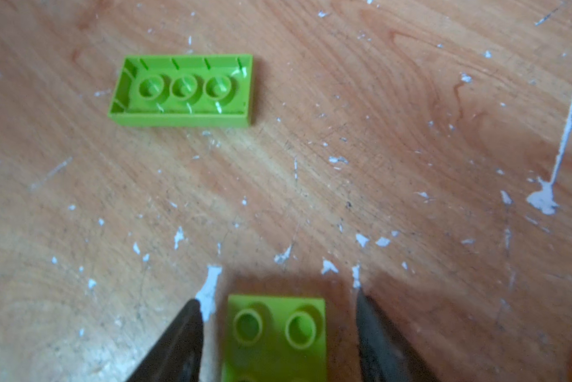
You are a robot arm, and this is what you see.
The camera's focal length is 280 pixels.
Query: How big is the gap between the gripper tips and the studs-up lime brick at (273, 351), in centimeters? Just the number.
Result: 1.2
